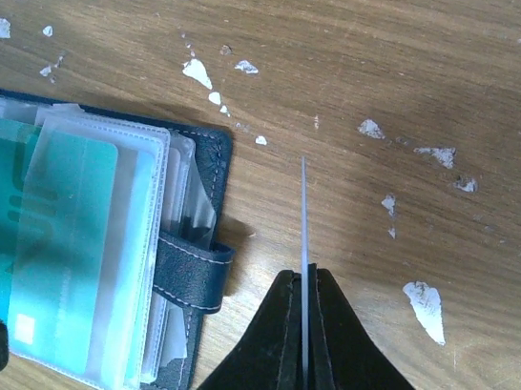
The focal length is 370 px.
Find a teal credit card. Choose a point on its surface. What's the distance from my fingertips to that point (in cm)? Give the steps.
Where the fingertips would meet: at (304, 290), depth ≈ 9.6 cm
Teal credit card: at (65, 204), depth ≈ 13.0 cm
Forward = object depth - fingertip depth = 13.0 - 9.6 = 3.4 cm
Right of the fingertips ≈ -8.4 cm
Down from the fingertips ≈ -1.8 cm
Straight-line distance = sqrt(forward^2 + right^2 + down^2) = sqrt(3.4^2 + (-8.4)^2 + (-1.8)^2) = 9.2 cm
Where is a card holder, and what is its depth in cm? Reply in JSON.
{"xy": [192, 263], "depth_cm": 12.2}
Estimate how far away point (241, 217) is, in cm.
13.6
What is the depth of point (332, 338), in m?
0.062
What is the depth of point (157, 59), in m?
0.140
